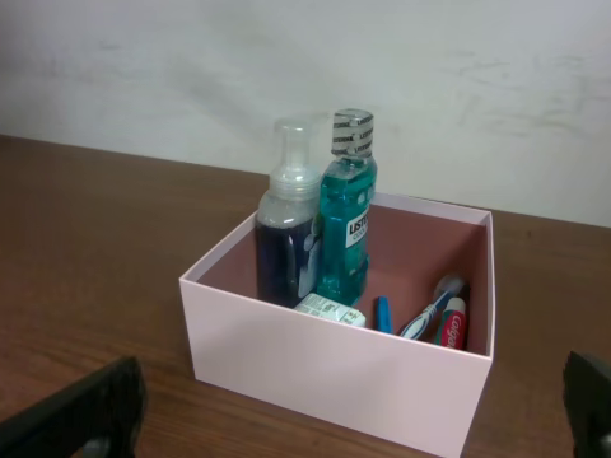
* **the teal mouthwash bottle at (349,178) forward offset from the fingertips along the tool axis (metres):** 0.229
* **left/right shift for the teal mouthwash bottle at (349,178) (metres):** 0.003 right
